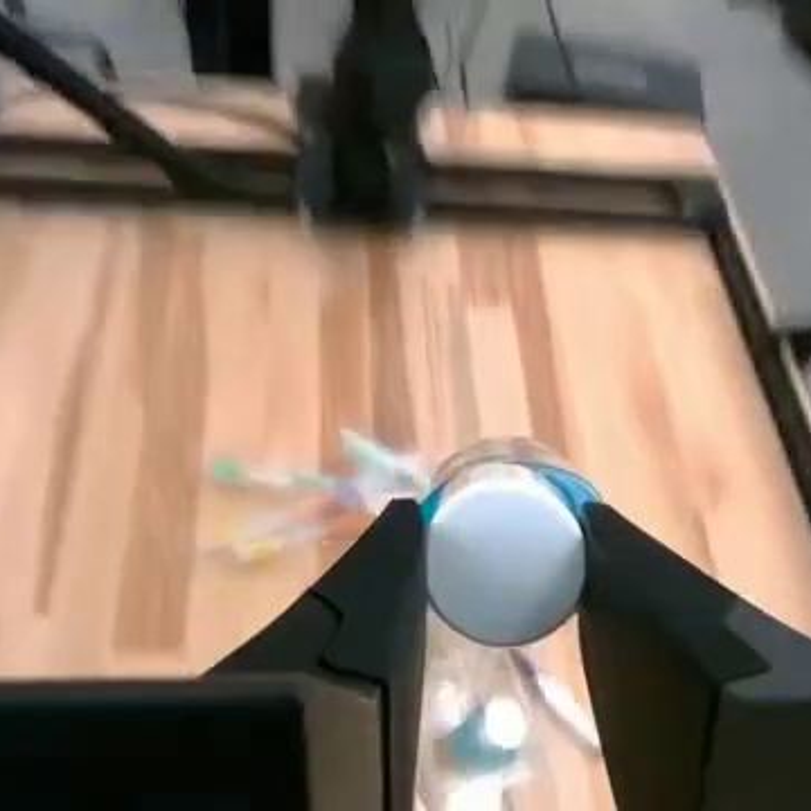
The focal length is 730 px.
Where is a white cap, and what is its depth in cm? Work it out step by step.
Pixel: (503, 537)
Endpoints: (501, 477), (510, 644)
Size in pixels = sqrt((510 - 501)^2 + (644 - 477)^2) = 167 px
Real size ≈ 2.2 cm
Distance from the camera = focal length * real size / size in pixels = 730 * 2.2 / 167 = 9.6 cm
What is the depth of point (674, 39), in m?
2.668
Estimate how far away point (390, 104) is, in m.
0.619
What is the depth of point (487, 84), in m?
2.354
